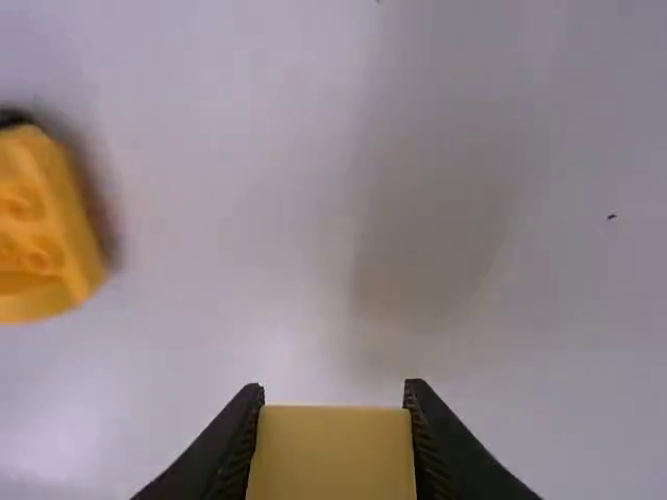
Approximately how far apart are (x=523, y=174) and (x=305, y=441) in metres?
0.083

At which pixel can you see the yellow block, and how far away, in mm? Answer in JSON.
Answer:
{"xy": [334, 454], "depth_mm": 83}

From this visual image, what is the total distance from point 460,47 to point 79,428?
0.799 feet

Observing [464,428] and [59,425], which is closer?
[464,428]

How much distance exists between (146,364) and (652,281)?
0.184m

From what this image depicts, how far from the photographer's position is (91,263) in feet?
0.414

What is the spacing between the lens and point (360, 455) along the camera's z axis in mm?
83

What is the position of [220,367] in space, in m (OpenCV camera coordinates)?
(-0.046, 0.045, 0.165)

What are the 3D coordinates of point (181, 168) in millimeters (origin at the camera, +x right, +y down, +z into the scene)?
(-46, -26, 124)

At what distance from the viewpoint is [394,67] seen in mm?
99

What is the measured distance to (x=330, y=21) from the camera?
0.097m

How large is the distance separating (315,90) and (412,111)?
25 mm

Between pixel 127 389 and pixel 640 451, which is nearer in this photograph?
pixel 640 451

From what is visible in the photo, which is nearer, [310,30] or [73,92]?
[310,30]

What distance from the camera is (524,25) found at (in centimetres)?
8.9

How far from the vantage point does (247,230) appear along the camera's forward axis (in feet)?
0.427

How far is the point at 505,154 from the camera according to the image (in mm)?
103

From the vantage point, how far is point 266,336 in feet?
0.497
